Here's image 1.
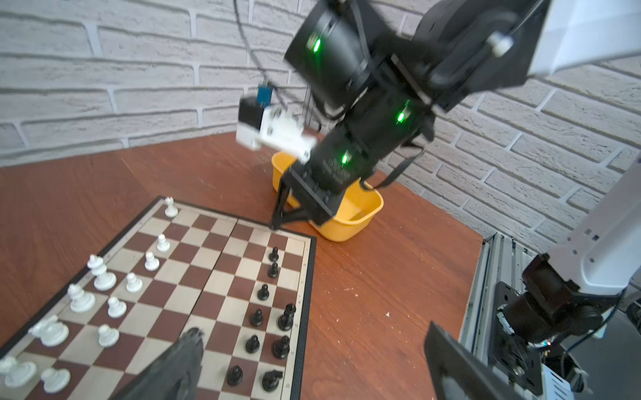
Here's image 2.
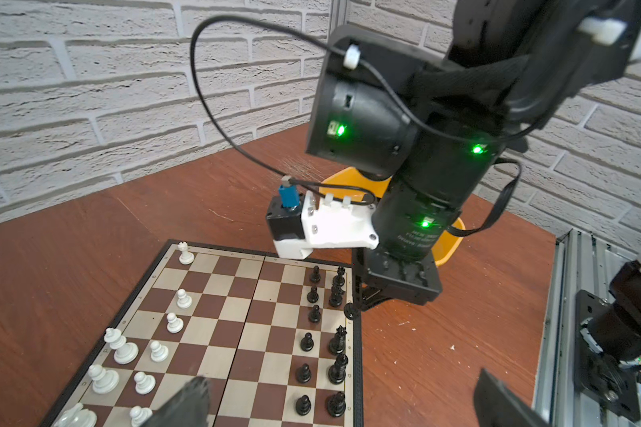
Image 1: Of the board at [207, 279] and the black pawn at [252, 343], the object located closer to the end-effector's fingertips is the black pawn.
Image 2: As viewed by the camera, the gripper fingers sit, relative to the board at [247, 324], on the right.
